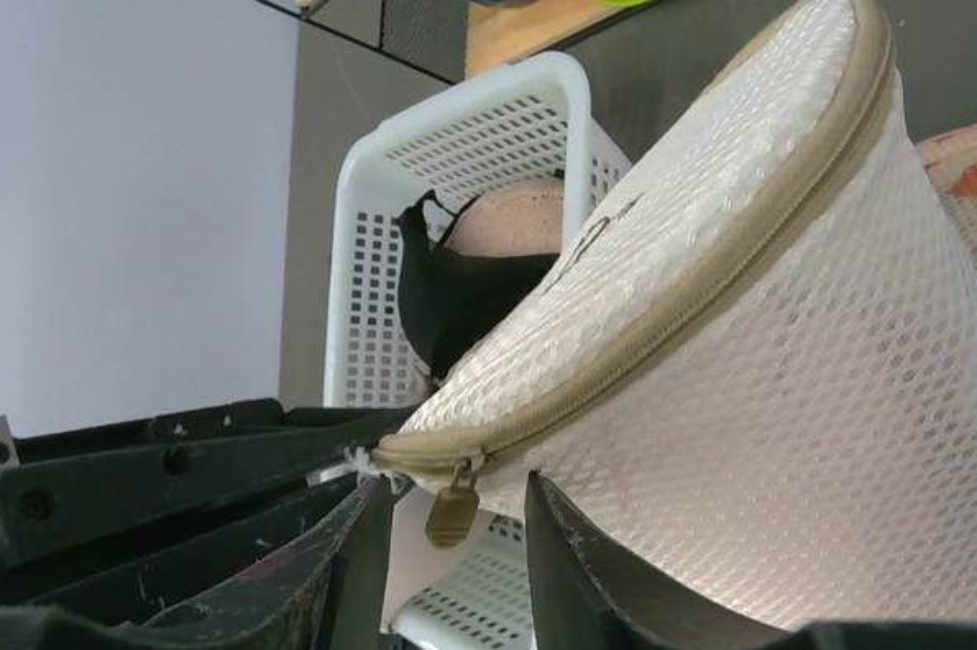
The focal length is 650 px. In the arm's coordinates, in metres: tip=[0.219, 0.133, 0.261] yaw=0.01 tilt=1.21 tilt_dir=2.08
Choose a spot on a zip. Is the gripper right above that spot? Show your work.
Zip: pixel (808, 181)
Spot straight below the gripper: (493, 485)
Offset right in the image ≈ 0.070 m
Offset up in the image ≈ 0.058 m
Image right, in the arm's axes = (cos(yaw), sin(yaw)) = (cos(0.01), sin(0.01)) = (1.000, 0.010)
Image up, in the arm's axes = (-sin(yaw), cos(yaw)) = (-0.010, 1.000)
Move = offset right × image right + offset up × image up = 0.070 × (1.000, 0.010) + 0.058 × (-0.010, 1.000) = (0.069, 0.059) m
Goal = tip + move = (0.219, 0.133) + (0.069, 0.059) = (0.288, 0.192) m
Length of the move = √(0.069² + 0.059²) = 0.091 m
Lined up (within 0.02 m)? 0.091 ≥ 0.02, so no
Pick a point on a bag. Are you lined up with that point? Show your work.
Bag: pixel (749, 370)
Spot straight below the gripper: (493, 485)
Offset right in the image ≈ 0.048 m
Offset up in the image ≈ 0.027 m
Image right, in the arm's axes = (cos(yaw), sin(yaw)) = (cos(0.01), sin(0.01)) = (1.000, 0.010)
Image up, in the arm's axes = (-sin(yaw), cos(yaw)) = (-0.010, 1.000)
Move = offset right × image right + offset up × image up = 0.048 × (1.000, 0.010) + 0.027 × (-0.010, 1.000) = (0.048, 0.027) m
Goal = tip + move = (0.219, 0.133) + (0.048, 0.027) = (0.267, 0.160) m
Length of the move = √(0.048² + 0.027²) = 0.055 m
Lined up (within 0.02 m)? 0.055 ≥ 0.02, so no
